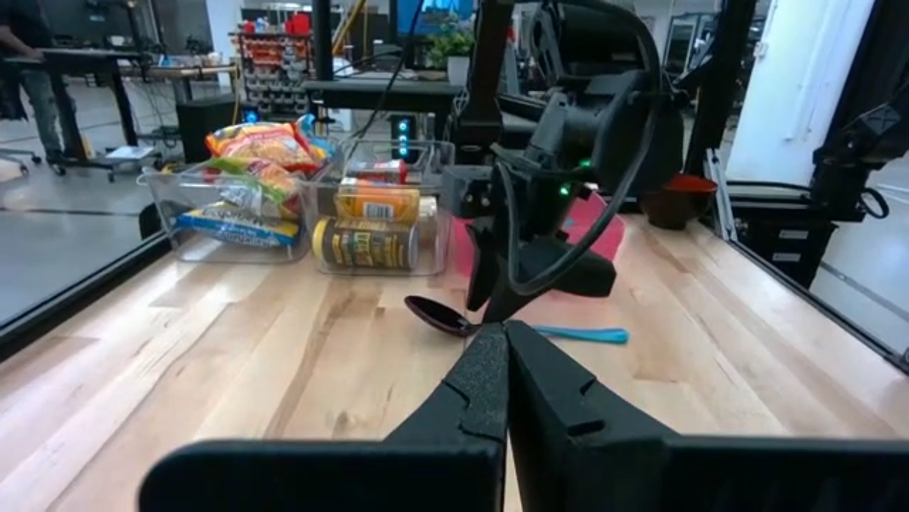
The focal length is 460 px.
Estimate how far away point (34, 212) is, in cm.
326.7
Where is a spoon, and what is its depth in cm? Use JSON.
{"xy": [431, 310], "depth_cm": 41.0}
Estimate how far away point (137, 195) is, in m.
3.71
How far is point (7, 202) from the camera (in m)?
3.42
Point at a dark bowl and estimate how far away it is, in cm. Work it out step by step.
Location: (673, 205)
Opposite edges: (648, 219), (714, 183)
Size in the image = √((714 − 648)² + (219 − 183)²) = 75 px
Physical size ≈ 10.5 cm
Depth = focal length × physical size ÷ size in the image = 460 × 10.5 ÷ 75 = 64.4 cm
